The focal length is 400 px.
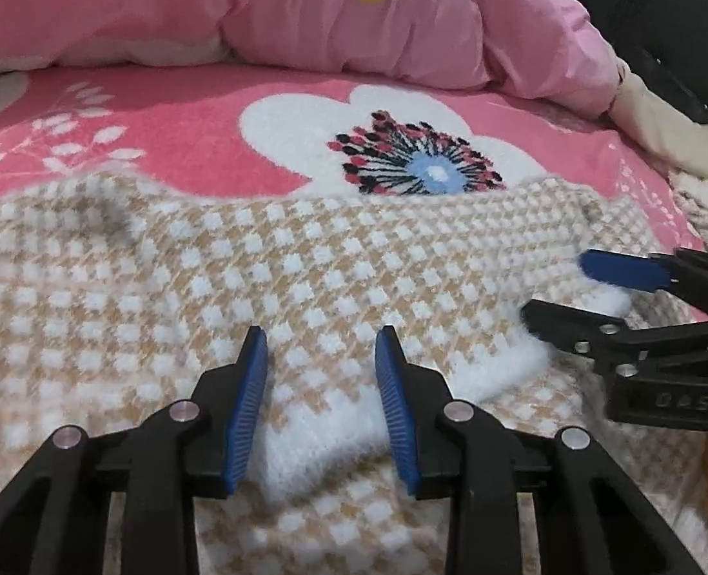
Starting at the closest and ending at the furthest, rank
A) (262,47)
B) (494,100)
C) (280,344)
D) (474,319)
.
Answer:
(280,344) < (474,319) < (262,47) < (494,100)

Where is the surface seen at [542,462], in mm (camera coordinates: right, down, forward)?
(40, 38, 72)

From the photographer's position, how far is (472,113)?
1.110 feet

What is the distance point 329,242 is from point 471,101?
0.942 feet

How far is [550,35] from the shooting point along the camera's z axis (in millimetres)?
302

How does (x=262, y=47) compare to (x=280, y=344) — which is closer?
(x=280, y=344)

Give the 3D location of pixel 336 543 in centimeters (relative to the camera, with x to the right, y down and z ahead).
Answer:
(-0.3, 7.5, 9.8)

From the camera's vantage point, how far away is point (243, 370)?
0.318 feet

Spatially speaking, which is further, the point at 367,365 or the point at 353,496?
the point at 367,365

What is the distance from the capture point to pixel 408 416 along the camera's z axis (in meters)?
0.086

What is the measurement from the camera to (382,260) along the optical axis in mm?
158

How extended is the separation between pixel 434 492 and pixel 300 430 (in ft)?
0.167

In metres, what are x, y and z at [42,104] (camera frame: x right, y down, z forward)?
(-0.222, -0.125, 0.195)

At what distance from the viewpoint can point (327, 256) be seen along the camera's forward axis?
0.496 ft

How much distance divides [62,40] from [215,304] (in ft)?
0.784

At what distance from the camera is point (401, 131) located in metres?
0.282

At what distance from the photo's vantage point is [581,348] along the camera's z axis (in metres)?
0.142

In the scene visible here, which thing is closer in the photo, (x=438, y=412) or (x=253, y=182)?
(x=438, y=412)

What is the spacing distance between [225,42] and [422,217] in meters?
0.216

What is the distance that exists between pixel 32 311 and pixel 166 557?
0.373 feet

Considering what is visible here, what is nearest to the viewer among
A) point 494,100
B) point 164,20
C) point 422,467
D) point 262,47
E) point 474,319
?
point 422,467

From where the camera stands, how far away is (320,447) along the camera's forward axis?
0.356 feet

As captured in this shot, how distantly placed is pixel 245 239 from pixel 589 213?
0.723ft
